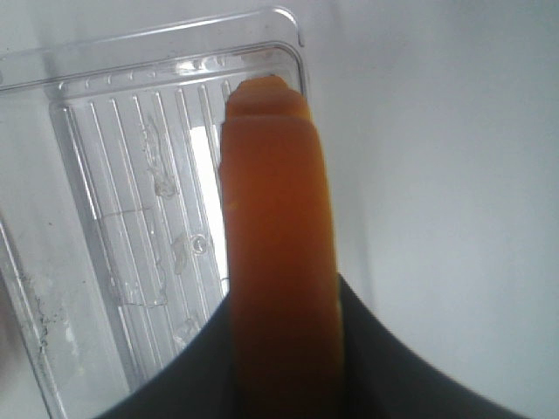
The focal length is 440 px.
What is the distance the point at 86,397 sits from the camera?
0.26m

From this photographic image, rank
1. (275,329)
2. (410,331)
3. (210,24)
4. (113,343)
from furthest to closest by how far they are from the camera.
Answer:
(113,343) → (410,331) → (210,24) → (275,329)

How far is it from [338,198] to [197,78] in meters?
0.09

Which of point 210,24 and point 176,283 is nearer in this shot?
point 210,24

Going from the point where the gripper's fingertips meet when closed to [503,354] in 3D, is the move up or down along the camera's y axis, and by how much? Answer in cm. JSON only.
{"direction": "down", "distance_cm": 4.8}

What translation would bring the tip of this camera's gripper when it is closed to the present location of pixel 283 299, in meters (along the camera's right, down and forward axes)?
(0.000, -0.013, -0.046)

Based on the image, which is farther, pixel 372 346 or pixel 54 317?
pixel 54 317

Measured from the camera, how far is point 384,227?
20.7 centimetres

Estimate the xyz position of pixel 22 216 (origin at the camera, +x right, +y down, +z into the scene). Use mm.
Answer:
(-134, 12, 229)

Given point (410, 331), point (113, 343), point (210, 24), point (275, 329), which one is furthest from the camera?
point (113, 343)

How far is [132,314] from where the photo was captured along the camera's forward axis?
23.7 centimetres

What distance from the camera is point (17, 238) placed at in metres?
0.23

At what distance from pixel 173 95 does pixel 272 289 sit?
151 mm

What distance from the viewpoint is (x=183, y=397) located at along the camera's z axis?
0.219 ft

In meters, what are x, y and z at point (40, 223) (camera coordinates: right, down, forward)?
(-0.124, 0.015, 0.229)

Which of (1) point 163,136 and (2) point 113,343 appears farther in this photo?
(2) point 113,343

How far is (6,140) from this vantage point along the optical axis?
21.9 cm

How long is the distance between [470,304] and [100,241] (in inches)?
7.39

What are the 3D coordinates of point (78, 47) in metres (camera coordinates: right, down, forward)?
(-0.092, -0.067, 0.202)

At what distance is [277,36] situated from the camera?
0.625 ft

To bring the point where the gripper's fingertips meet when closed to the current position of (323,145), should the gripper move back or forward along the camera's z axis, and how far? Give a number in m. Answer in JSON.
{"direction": "forward", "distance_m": 0.080}

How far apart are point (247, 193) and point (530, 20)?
6.40 inches

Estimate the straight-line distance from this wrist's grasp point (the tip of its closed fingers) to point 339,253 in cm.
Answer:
9.8

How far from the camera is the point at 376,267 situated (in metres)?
0.21

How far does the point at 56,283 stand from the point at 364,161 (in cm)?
17.6

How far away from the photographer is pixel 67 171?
219 mm

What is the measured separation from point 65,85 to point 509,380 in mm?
260
